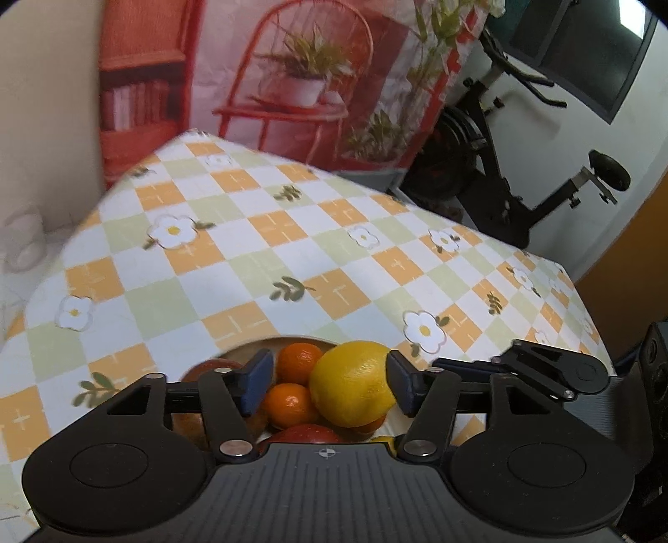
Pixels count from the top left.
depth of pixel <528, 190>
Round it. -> Roughly 125 cm.
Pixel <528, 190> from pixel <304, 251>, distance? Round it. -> 141 cm or so.
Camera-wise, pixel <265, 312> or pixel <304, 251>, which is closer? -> That's pixel <265, 312>.
